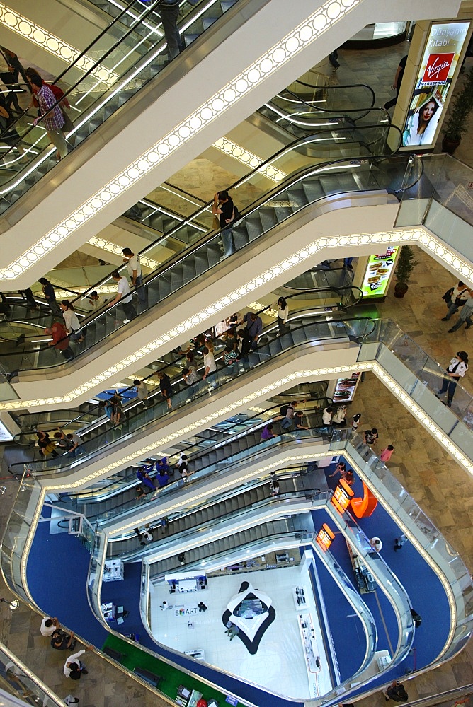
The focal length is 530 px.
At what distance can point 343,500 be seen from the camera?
1541cm

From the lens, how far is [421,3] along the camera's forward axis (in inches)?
260

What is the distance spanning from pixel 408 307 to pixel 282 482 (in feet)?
24.4

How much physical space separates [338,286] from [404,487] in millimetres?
5170

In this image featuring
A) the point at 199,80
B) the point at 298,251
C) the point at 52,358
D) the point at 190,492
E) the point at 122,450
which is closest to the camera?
the point at 199,80

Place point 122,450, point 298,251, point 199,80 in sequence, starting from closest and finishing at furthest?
point 199,80 < point 298,251 < point 122,450

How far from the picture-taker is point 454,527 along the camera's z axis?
1226 centimetres

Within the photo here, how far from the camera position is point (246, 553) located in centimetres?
1872

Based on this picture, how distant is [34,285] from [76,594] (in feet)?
28.2

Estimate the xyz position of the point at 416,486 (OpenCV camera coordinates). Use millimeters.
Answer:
(4395, 3255, 12844)

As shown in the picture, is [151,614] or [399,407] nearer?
[399,407]

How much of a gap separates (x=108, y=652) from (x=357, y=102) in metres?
14.9

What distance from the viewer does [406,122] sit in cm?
909

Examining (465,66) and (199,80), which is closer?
(199,80)

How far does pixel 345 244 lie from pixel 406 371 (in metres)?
3.12

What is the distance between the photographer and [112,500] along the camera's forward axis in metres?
17.2

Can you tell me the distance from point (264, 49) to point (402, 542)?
12749mm

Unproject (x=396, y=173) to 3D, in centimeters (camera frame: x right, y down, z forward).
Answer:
(256, -288, 841)

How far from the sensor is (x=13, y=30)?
9.03 m

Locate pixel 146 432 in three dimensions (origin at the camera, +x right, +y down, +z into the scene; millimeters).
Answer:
(-2195, 1919, 12805)

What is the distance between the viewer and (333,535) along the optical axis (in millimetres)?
16906

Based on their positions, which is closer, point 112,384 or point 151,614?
point 112,384

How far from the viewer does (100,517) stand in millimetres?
16828
